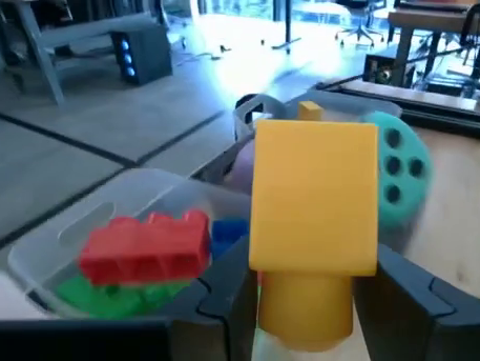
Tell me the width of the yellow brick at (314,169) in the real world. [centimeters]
around 3.1 cm
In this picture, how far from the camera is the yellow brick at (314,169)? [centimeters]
around 8.5 cm
